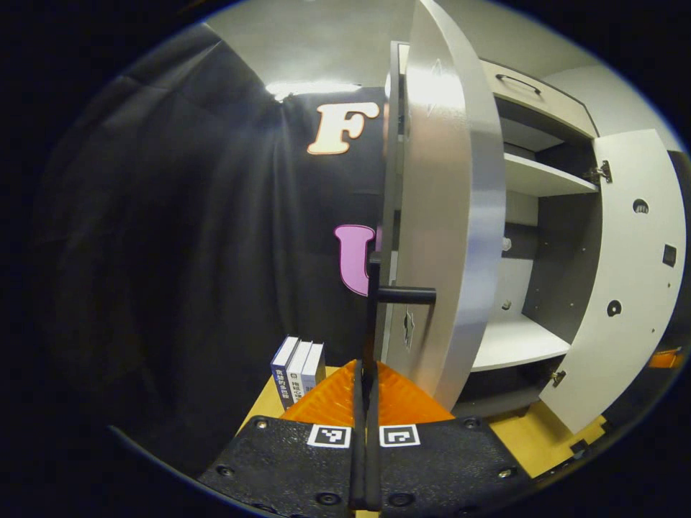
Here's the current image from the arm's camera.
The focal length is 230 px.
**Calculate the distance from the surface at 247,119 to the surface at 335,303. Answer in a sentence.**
The distance is about 450 millimetres.

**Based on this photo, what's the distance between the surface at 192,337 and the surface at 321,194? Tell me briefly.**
Somewhere around 442 millimetres.

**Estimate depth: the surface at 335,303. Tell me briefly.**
404 millimetres or so.

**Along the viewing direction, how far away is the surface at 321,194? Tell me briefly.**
Roughly 387 millimetres from the viewpoint.

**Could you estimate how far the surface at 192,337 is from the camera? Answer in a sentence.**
It's roughly 404 millimetres from the lens.

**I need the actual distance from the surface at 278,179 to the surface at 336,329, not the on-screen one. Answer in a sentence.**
That's roughly 334 millimetres.

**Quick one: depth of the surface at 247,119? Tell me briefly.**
Looks like 354 millimetres.

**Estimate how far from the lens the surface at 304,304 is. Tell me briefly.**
Estimated at 412 millimetres.

